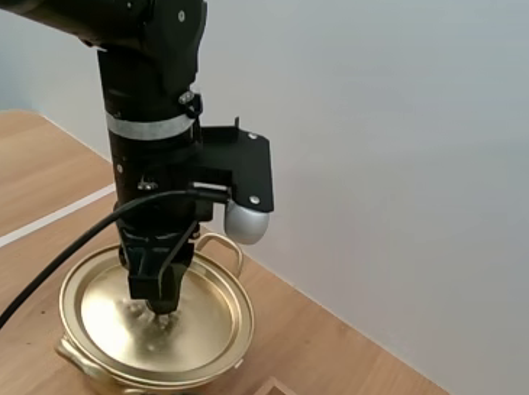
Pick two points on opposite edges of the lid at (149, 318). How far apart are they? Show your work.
Real span ≈ 16.4 cm
Edges: (62, 312), (252, 325)
Span in the image = √((252 − 62)² + (325 − 312)²) = 190 px
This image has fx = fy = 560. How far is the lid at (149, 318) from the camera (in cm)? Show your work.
Distance from the camera = focal length × real span ÷ span in the image = 560 × 16.4 ÷ 190 = 48.3 cm
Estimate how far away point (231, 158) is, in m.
0.400
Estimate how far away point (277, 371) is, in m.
0.566
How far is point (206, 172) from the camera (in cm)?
38.5
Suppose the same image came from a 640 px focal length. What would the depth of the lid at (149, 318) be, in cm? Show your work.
Distance from the camera = focal length × real span ÷ span in the image = 640 × 16.4 ÷ 190 = 55.2 cm
